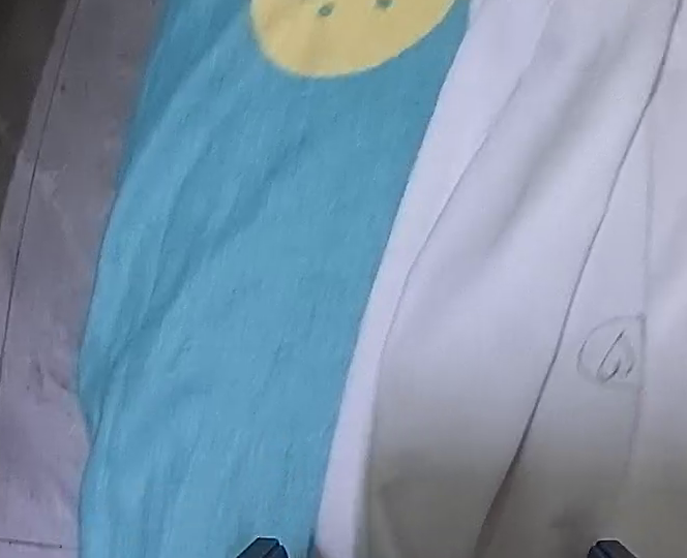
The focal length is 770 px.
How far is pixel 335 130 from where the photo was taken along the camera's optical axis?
234mm

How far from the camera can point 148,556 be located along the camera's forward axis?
0.677 ft

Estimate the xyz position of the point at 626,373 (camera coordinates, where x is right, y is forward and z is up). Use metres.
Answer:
(0.069, 0.181, -0.023)

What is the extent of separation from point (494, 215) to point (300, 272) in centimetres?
6.0

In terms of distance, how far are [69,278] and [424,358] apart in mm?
601

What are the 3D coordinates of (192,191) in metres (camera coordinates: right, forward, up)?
(-0.049, 0.246, 0.029)

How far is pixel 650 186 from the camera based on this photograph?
199mm

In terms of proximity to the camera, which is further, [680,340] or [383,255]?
[383,255]

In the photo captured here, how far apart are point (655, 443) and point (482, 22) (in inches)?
5.09

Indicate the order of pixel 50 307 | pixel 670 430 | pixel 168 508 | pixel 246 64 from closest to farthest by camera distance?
pixel 670 430
pixel 168 508
pixel 246 64
pixel 50 307

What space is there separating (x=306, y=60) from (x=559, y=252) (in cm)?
11.0

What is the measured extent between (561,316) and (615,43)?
86 mm

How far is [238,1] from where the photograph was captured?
0.885 feet

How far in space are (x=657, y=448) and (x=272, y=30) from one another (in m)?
0.18

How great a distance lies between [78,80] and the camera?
0.79 metres

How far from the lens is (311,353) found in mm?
212

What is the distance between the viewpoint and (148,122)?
268 mm

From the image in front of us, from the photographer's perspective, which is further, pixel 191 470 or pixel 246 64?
pixel 246 64

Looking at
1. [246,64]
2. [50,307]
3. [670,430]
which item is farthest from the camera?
[50,307]

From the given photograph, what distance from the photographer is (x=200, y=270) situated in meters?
0.23

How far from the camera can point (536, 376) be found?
0.593ft

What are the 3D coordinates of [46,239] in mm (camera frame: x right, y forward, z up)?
(-298, 735, 45)

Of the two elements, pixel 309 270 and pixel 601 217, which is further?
pixel 309 270
